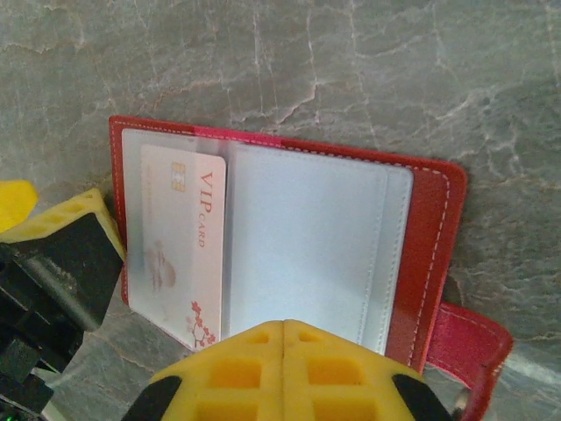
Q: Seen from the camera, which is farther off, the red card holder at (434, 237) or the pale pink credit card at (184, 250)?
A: The farther one is the pale pink credit card.
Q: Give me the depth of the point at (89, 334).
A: Maybe 23.7 cm.
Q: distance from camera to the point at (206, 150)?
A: Around 13.7 cm.
